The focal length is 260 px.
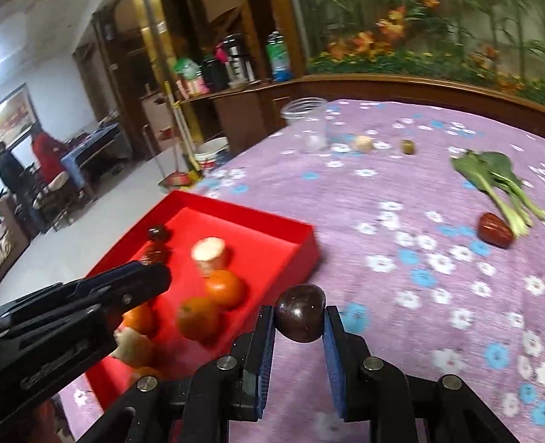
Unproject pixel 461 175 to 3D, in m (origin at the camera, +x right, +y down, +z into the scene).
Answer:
(0.269, -0.074, 0.302)

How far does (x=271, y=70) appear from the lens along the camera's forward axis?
4.690 ft

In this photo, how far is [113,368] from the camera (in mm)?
194

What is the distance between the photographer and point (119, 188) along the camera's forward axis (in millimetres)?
2961

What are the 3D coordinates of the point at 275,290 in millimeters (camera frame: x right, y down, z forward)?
(2, 50, 188)

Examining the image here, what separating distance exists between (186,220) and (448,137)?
481 mm

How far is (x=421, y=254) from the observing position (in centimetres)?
22.1

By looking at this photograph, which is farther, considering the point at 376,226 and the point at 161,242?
the point at 161,242

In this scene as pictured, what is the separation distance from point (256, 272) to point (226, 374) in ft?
0.56

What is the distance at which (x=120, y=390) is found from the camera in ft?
0.57

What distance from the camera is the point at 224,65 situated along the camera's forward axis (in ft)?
5.11

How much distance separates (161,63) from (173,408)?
7.943 feet

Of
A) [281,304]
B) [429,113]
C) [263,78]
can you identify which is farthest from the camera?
[263,78]

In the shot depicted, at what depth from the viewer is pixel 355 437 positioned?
0.12m

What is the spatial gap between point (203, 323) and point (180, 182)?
7.492 feet

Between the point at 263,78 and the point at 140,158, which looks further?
the point at 140,158

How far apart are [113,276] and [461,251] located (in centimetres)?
29.5

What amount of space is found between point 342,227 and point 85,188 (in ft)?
12.07

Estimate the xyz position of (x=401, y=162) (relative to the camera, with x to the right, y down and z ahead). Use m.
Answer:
(0.194, -0.094, 0.359)

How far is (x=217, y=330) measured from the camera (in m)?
0.20

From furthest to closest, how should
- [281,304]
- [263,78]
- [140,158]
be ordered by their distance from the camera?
[140,158] → [263,78] → [281,304]

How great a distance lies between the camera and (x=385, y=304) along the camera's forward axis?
19.2cm

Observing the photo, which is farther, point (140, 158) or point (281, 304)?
point (140, 158)
